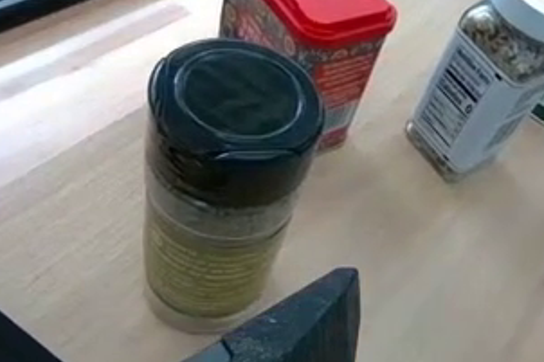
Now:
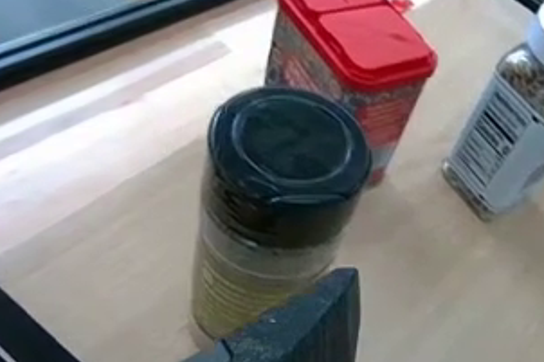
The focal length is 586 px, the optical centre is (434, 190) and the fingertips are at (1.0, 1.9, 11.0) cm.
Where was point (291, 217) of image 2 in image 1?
[241, 176]
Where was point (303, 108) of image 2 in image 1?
[251, 62]
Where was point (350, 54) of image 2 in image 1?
[304, 9]
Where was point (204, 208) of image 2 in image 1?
[149, 167]
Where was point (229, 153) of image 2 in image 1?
[171, 108]
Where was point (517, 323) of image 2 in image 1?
[483, 285]
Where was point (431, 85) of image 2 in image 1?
[391, 42]
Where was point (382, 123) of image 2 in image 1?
[340, 81]
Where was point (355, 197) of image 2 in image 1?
[308, 153]
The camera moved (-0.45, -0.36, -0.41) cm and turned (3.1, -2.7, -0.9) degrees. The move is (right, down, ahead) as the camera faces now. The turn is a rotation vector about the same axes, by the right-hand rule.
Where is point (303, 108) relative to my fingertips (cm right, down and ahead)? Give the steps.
In image 1: (251, 62)
Lens distortion: small
With the camera's turn undone = (251, 62) rotated by (-3.1, 2.7, 0.9) degrees = (284, 94)
Disparity in x = 284 - 303 = -19 px
Pixels from centre = 284 - 434 = -150 px
Depth = (focal length * move right - pixels from centre * move ahead) / disparity = (586 * (-0.45) - (-150) * (-0.41)) / (-19) = (-263.7 - 61.5) / (-19) = -325.2 / (-19) = 17.1 cm
Right of the camera = (x - centre x) * depth / focal length = (303 - 434) * 17.1 / 586 = -3.8 cm
Down from the camera = (y - centre y) * depth / focal length = (108 - 190) * 17.1 / 586 = -2.4 cm
From the fingertips = (right, down, depth) - fingertips = (-3.8, -2.4, 17.1) - (1.0, 1.9, 11.0) = (-4.8, -4.3, 6.1) cm
Between the fingers? no
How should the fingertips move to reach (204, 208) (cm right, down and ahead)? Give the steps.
In image 1: (149, 167)
Lens distortion: small, but the parallax is too slight for a reliable depth
Depth ≈ 16.1 cm
Right of the camera = (x - centre x) * depth / focal length = (204 - 434) * 16.1 / 586 = -6.3 cm
Down from the camera = (y - centre y) * depth / focal length = (208 - 190) * 16.1 / 586 = 0.5 cm
From the fingertips = (right, down, depth) - fingertips = (-6.3, 0.5, 16.1) - (1.0, 1.9, 11.0) = (-7.3, -1.4, 5.1) cm
Between the fingers? no
